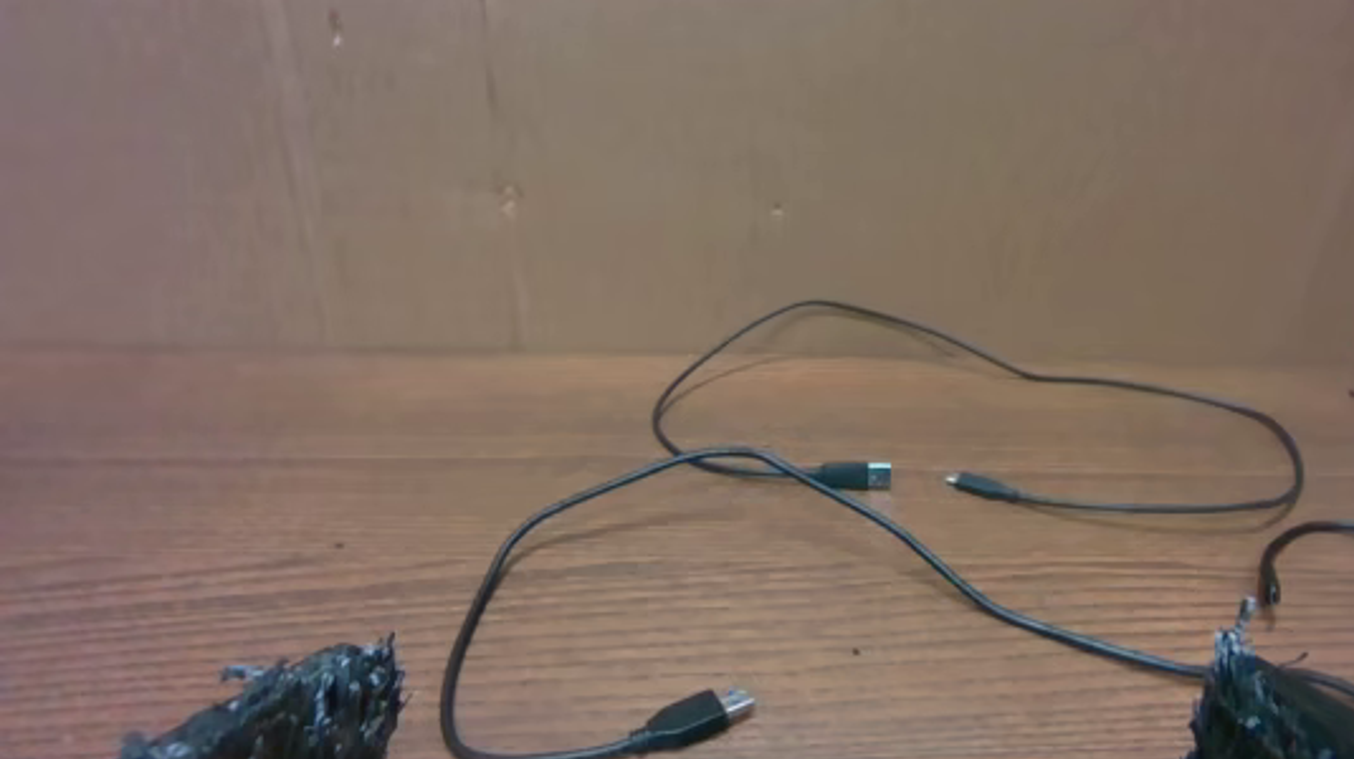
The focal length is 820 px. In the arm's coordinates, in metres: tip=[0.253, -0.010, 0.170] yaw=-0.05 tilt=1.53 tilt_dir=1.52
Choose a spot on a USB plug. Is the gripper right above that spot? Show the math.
USB plug: pixel (704, 712)
Going straight down, the gripper lands: below the image
Gap right in the image ≈ -0.033 m
Gap up in the image ≈ 0.153 m
Image right, in the arm's axes = (cos(yaw), sin(yaw)) = (cos(-0.05), sin(-0.05)) = (0.999, -0.050)
Image up, in the arm's axes = (-sin(yaw), cos(yaw)) = (0.050, 0.999)
Move = gap right × image right + gap up × image up = -0.033 × (0.999, -0.050) + 0.153 × (0.050, 0.999) = (-0.025, 0.154) m
Target = tip + move = (0.253, -0.010) + (-0.025, 0.154) = (0.228, 0.144) m
Distance to move = √((-0.025)² + 0.154²) = 0.156 m
Lined up (within 0.02 m)? 0.156 ≥ 0.02, so no
